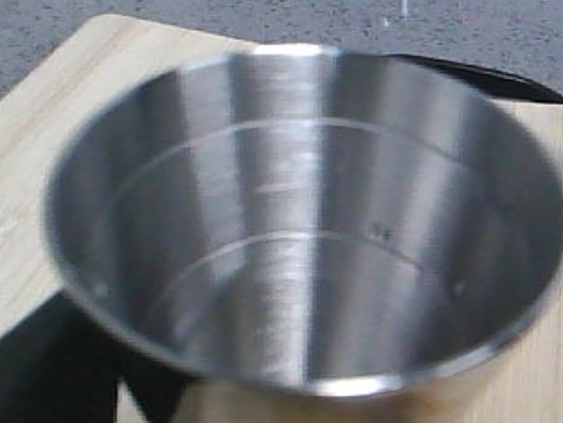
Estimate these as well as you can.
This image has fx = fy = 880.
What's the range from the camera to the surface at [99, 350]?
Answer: 0.107 meters
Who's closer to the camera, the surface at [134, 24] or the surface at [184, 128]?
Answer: The surface at [184, 128]
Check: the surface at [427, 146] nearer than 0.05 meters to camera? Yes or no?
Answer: No
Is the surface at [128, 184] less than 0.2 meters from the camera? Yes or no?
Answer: Yes
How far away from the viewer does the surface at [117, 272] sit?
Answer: 0.104 meters
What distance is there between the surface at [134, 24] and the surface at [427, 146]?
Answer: 0.245 meters
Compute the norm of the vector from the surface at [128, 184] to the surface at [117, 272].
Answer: 0.010 meters
